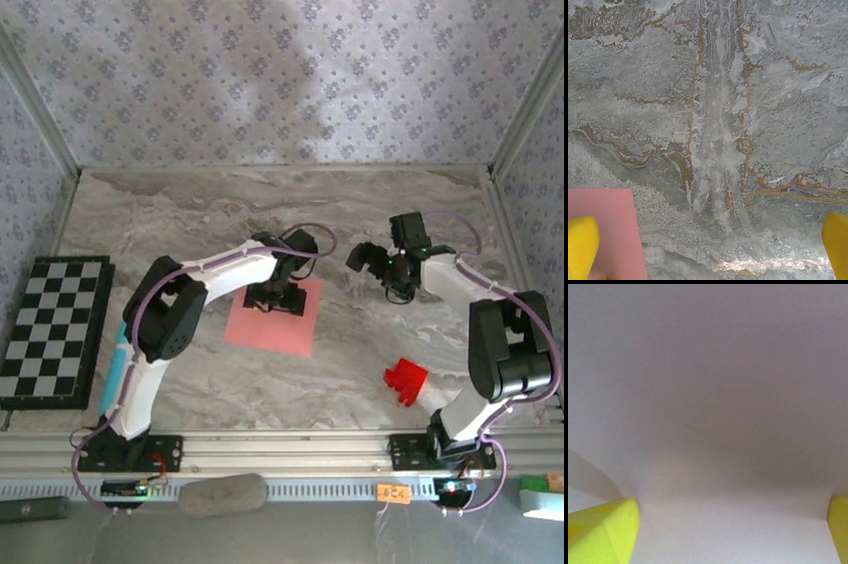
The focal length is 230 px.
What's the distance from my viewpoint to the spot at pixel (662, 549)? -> 10.8 cm
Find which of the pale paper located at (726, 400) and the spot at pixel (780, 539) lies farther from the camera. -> the spot at pixel (780, 539)
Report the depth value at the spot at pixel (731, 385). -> 7.5 cm
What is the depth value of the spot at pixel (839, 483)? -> 8.4 cm
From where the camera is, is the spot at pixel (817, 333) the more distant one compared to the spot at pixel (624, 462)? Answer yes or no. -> no
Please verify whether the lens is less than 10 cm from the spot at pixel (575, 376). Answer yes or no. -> yes
